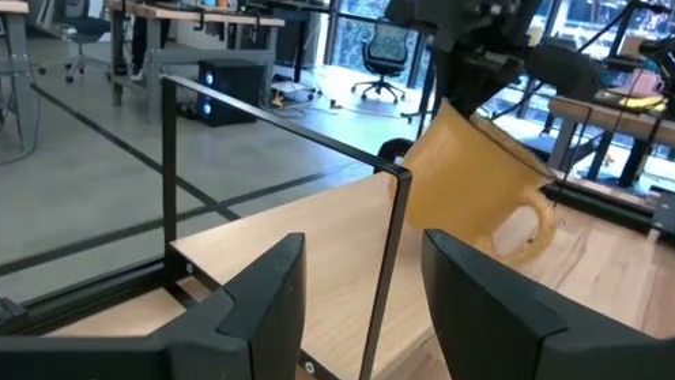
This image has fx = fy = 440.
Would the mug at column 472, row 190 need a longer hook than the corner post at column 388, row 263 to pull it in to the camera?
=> Yes.
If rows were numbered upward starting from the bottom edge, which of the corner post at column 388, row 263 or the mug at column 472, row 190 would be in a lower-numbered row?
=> The corner post.
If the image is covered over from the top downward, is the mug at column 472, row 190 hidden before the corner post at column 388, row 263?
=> Yes.
